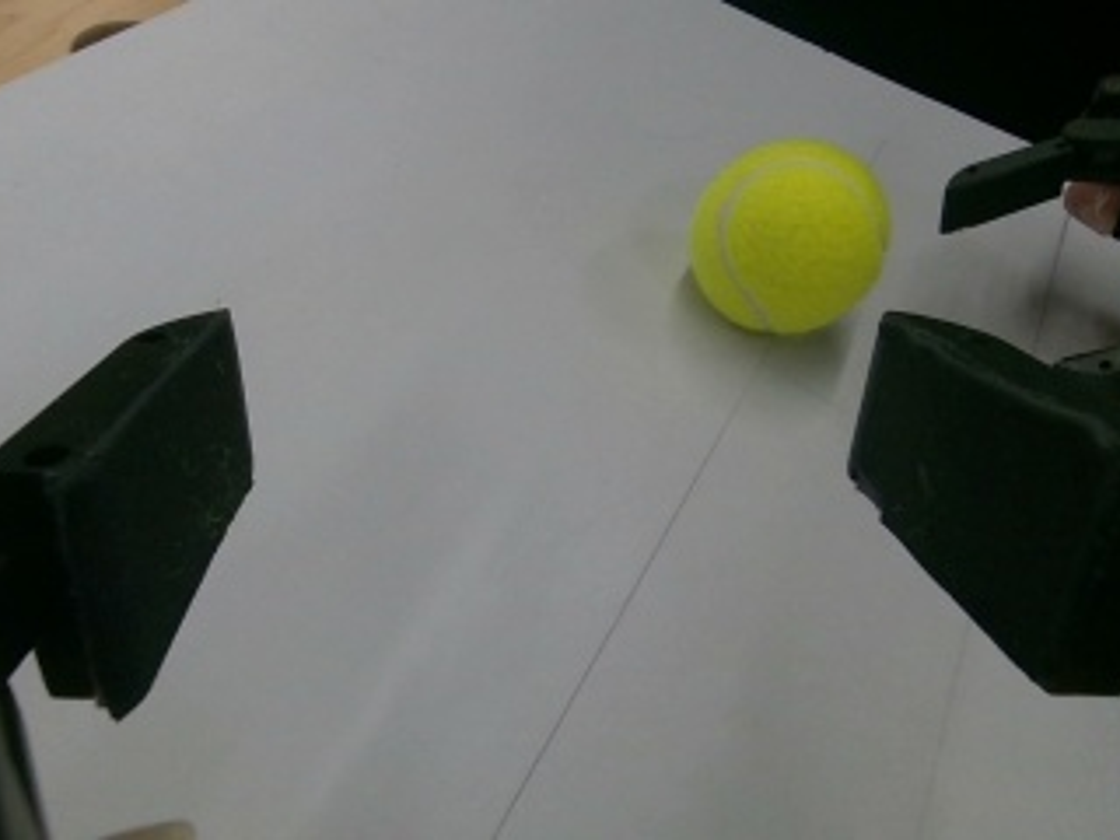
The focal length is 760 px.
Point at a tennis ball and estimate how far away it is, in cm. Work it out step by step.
Position in the image: (789, 229)
Edge pixels: (691, 238), (887, 238)
Size in pixels = 887 - 691 = 196 px
Real size: about 6.3 cm
Distance = focal length * real size / size in pixels = 760 * 6.3 / 196 = 24.4 cm
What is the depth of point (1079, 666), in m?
0.07
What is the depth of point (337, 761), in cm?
17.7
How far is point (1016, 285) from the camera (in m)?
0.34
